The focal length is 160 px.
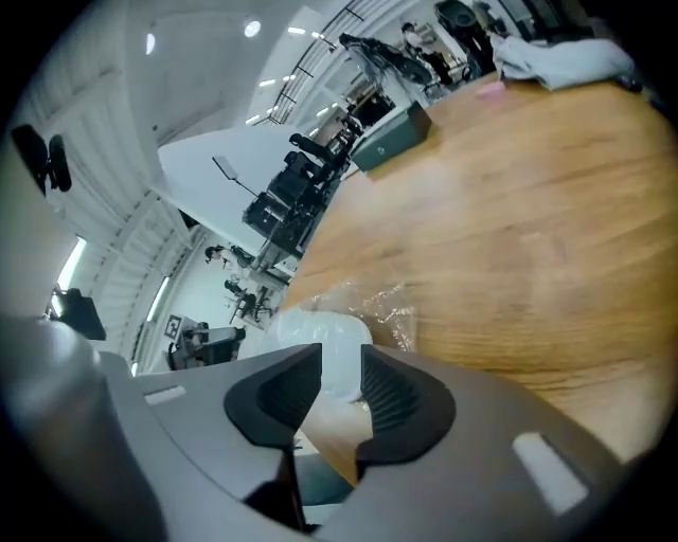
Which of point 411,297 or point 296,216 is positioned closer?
point 411,297

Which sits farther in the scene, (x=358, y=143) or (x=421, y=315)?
(x=358, y=143)

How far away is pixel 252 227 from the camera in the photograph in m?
2.15

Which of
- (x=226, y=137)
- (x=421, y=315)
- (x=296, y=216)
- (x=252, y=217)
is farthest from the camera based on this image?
(x=226, y=137)

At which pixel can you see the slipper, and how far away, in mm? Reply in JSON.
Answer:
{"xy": [318, 330], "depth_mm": 205}

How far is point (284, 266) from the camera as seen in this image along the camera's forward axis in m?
2.06

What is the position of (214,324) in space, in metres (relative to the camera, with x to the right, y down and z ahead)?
(-3.555, 1.607, 3.623)

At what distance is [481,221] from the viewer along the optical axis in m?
0.13

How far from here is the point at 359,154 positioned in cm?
43.8

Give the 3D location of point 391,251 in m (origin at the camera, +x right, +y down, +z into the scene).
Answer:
(0.069, -0.022, 0.215)

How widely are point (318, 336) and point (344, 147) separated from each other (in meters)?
2.64

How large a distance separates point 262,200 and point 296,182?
33.69 inches

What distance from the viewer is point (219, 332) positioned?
0.856 feet

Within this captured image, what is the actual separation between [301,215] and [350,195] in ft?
1.85

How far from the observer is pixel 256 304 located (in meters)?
3.54

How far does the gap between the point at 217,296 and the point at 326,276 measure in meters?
4.91

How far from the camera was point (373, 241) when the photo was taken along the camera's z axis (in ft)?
0.85

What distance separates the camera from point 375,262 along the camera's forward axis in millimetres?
229
